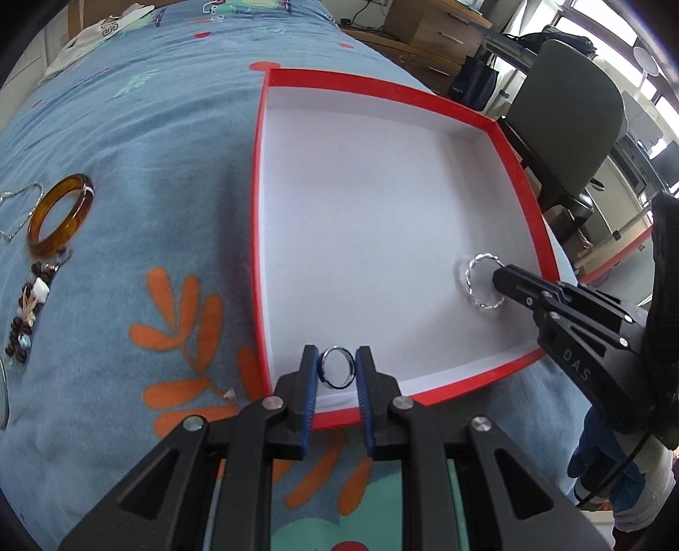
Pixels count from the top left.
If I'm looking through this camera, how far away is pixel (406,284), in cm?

roughly 14.8 cm

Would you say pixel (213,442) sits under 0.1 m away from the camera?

yes

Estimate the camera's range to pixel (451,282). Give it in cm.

roughly 15.6 cm

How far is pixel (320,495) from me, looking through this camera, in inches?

roughly 3.7 in

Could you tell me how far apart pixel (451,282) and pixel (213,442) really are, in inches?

roughly 6.1 in

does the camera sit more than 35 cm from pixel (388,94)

no

